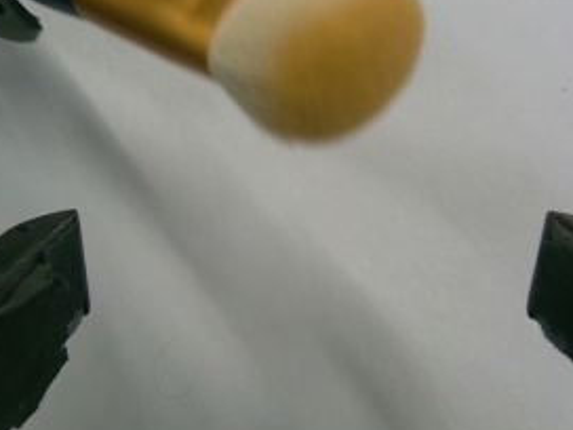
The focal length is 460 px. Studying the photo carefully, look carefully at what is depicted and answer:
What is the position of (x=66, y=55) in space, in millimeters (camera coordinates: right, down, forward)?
(-105, -76, 211)

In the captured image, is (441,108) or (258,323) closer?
(258,323)

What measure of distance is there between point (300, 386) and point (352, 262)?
0.049m

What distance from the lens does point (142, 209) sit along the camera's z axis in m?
0.184

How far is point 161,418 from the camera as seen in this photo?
15.9 cm

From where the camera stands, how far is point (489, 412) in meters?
0.157

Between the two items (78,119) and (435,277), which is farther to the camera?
(78,119)

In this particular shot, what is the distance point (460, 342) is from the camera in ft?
0.541

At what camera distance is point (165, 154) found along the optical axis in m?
0.192

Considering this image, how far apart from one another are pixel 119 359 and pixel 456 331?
12.2 cm

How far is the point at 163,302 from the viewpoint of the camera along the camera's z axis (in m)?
0.172

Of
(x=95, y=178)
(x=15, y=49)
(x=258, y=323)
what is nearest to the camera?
(x=258, y=323)

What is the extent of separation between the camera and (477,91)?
0.198m

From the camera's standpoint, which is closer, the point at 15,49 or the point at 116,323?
the point at 116,323

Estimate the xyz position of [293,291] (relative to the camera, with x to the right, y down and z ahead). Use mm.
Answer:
(2, 29, 172)

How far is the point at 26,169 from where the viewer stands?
0.192 m

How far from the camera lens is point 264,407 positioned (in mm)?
159

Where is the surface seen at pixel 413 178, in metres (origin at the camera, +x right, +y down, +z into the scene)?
(0.051, -0.015, 0.186)

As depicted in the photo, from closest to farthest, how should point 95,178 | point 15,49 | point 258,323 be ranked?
point 258,323 → point 95,178 → point 15,49

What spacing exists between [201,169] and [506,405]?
0.141 m

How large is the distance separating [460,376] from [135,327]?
11.7 centimetres

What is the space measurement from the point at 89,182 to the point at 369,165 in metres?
0.117
